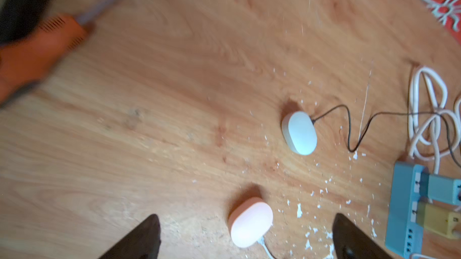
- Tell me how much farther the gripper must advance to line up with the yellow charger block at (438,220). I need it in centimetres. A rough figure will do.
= 12
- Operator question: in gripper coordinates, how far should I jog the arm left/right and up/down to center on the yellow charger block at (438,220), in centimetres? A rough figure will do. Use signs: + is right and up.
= [32, -17]
